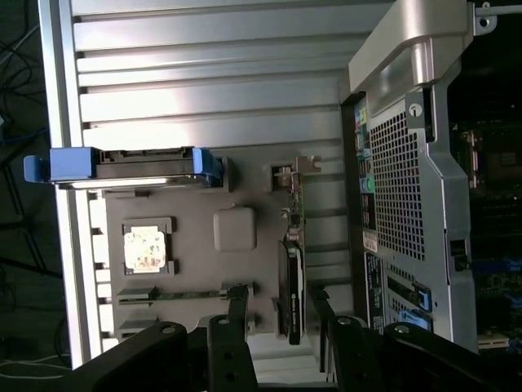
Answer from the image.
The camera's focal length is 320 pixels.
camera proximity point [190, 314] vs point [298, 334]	Point [298, 334].
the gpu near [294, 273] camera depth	0.29 metres.
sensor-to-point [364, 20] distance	0.36 metres.
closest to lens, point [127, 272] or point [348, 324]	Point [348, 324].
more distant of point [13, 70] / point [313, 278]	Point [13, 70].
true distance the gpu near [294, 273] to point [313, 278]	0.09 metres.
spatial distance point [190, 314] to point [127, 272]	0.08 metres.
